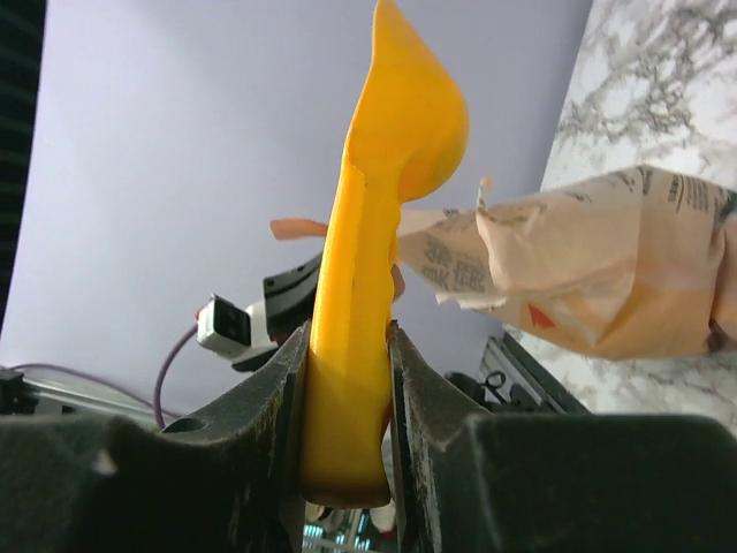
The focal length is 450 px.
Find the distance between the spot at pixel 62,209 and the camera. Tell me briefly.
The camera is 83 centimeters from the spot at pixel 62,209.
Find the distance between the spot at pixel 356,486 and the camera. Tell me briefly.
The camera is 11 centimeters from the spot at pixel 356,486.
Find the distance between the spot at pixel 48,326 and the camera. Tell me briefly.
The camera is 86 centimeters from the spot at pixel 48,326.
Find the distance between the spot at pixel 46,161 and the camera. Tell me briefly.
The camera is 81 centimeters from the spot at pixel 46,161.
Find the distance between the spot at pixel 24,83 and the camera. Tell me briefly.
The camera is 174 centimeters from the spot at pixel 24,83.
Find the distance between the spot at pixel 447,342 and the camera. Tell me briefly.
The camera is 86 centimeters from the spot at pixel 447,342.
